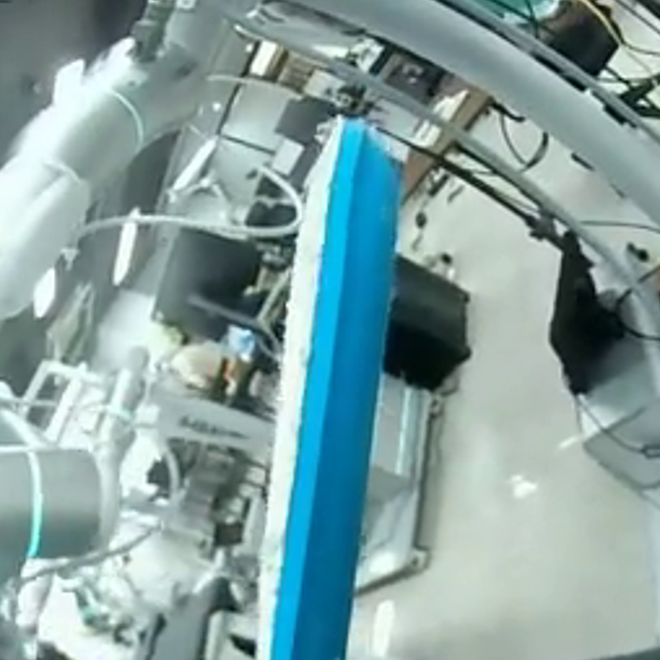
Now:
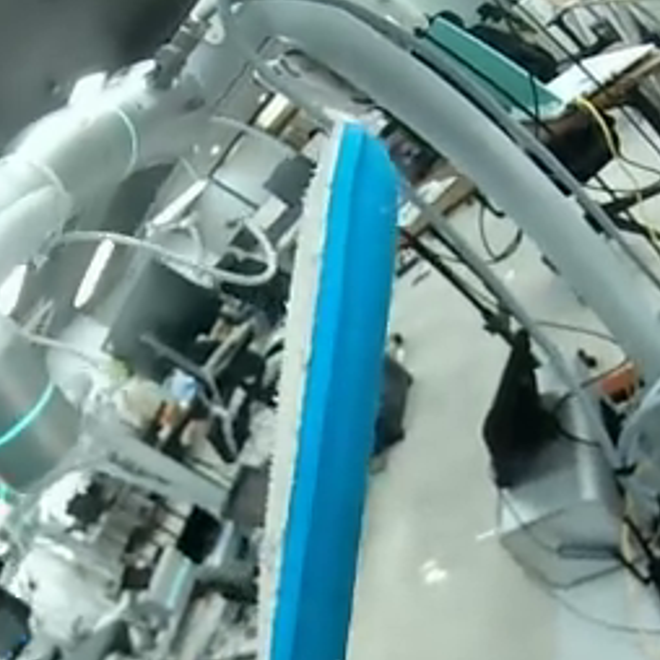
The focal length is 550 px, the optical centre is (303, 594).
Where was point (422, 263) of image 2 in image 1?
[453, 180]
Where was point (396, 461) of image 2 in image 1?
[467, 379]
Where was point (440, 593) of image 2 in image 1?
[531, 506]
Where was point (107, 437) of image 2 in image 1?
[175, 403]
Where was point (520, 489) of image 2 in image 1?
[596, 393]
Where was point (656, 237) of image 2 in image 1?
out of view
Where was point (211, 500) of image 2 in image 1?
hidden
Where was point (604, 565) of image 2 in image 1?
out of view
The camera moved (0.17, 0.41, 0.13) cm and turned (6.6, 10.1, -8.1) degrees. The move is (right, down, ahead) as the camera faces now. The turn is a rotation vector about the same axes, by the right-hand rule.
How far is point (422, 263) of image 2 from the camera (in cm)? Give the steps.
Same point in image 1: (453, 180)
Lens distortion: too large to triangulate
Depth: about 293.1 cm
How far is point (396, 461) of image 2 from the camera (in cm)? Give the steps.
Same point in image 1: (467, 379)
Lens distortion: too large to triangulate
Depth: about 207.8 cm
